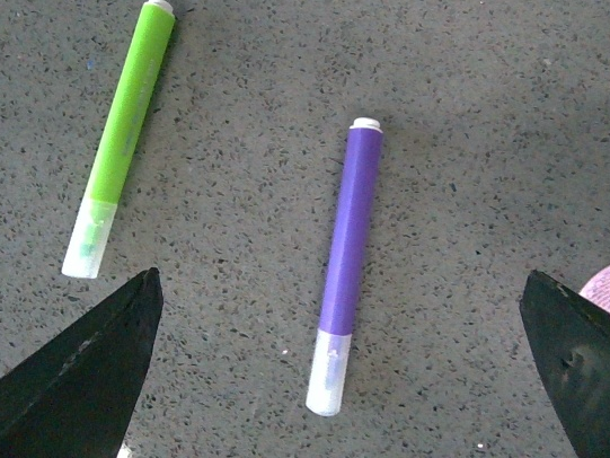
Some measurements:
Aligning the claw with the green marker @ (156, 20) in the tool frame takes 2.9 inches to the left and 1.4 inches up.
